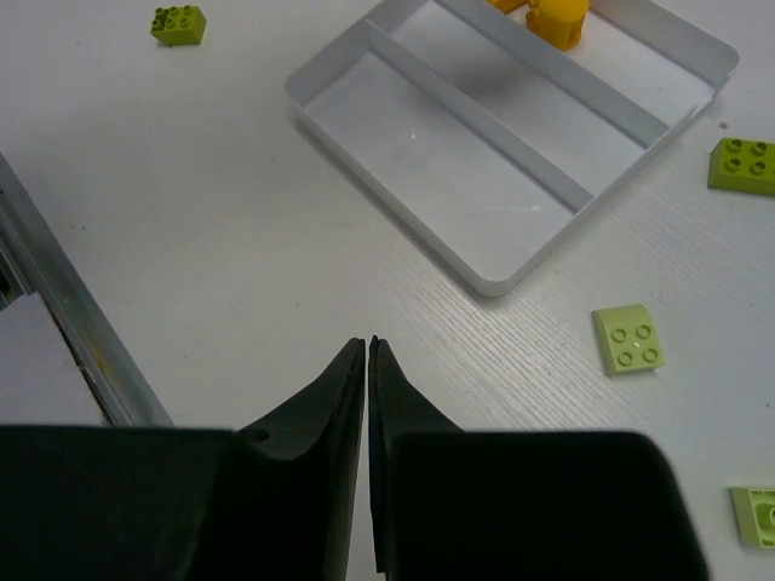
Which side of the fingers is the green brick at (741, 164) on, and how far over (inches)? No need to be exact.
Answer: 10 to the right
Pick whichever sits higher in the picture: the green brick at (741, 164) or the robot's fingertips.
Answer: the green brick at (741, 164)
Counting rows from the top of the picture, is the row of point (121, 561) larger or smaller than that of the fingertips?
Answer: larger
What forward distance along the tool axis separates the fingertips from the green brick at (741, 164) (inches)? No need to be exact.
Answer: 8
